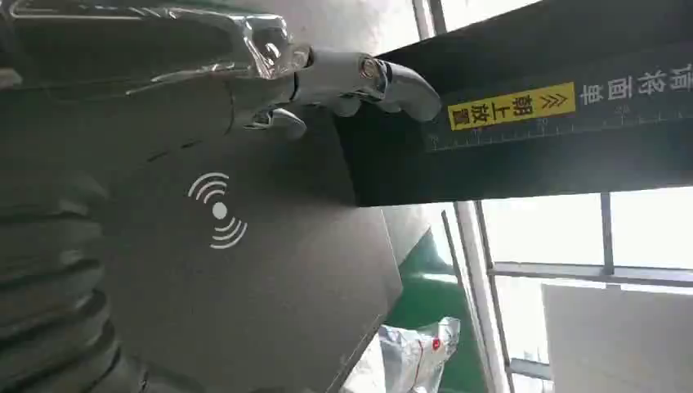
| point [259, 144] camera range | 28.9 cm |
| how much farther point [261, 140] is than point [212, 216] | 4.5 cm |
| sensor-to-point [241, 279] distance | 26.4 cm |
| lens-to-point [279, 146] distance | 30.9 cm |
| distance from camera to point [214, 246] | 24.6 cm |
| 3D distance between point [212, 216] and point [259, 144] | 7.5 cm |
